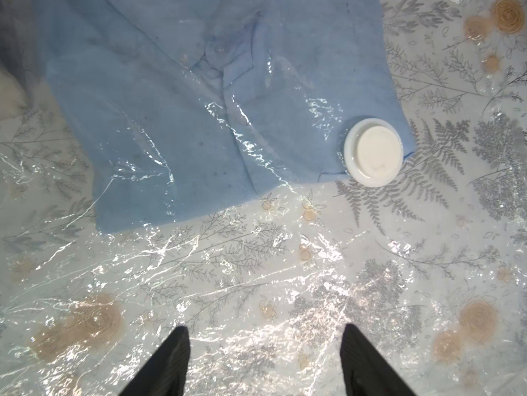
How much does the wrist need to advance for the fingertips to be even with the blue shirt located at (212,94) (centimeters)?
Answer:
19 cm or so.
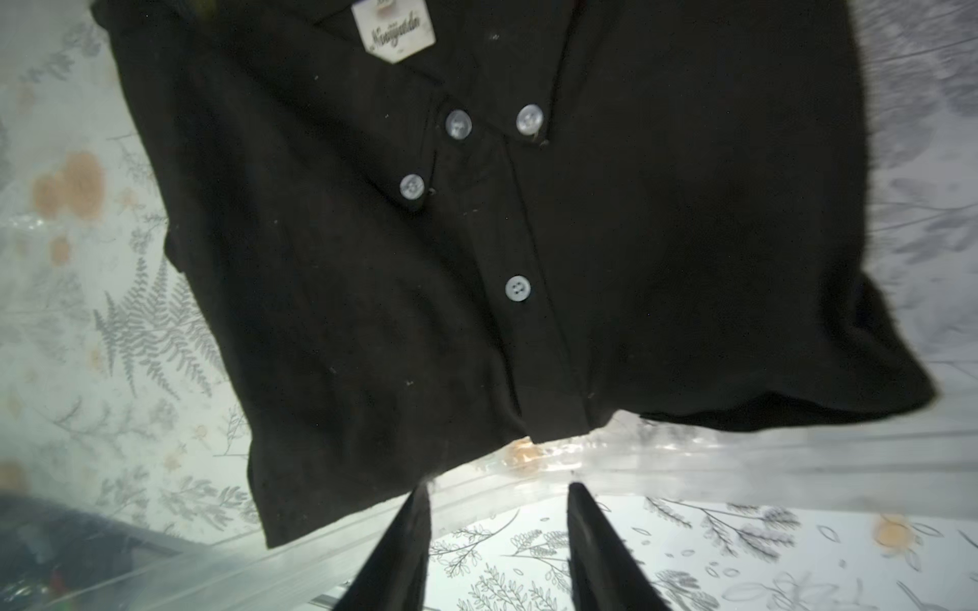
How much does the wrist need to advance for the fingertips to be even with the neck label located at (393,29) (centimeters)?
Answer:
12 cm or so.
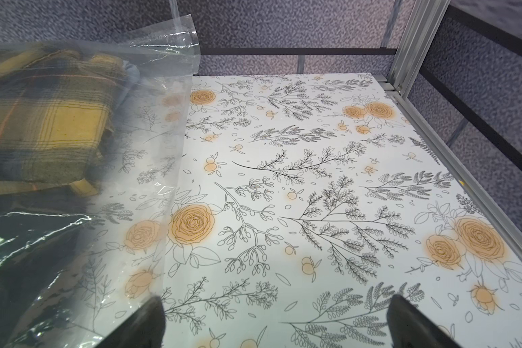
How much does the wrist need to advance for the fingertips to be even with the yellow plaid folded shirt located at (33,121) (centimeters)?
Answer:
14 cm or so.
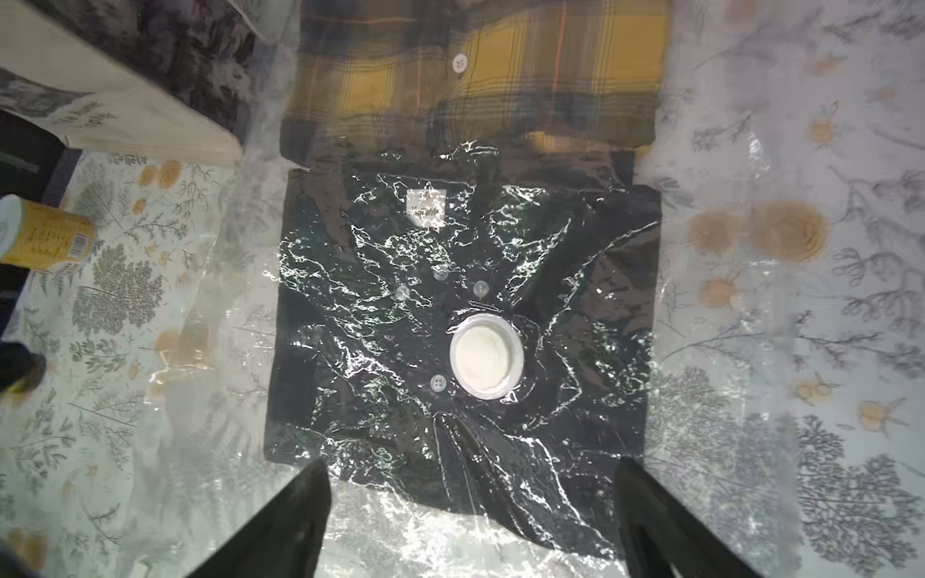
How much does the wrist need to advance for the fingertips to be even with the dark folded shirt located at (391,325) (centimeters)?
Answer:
13 cm or so.
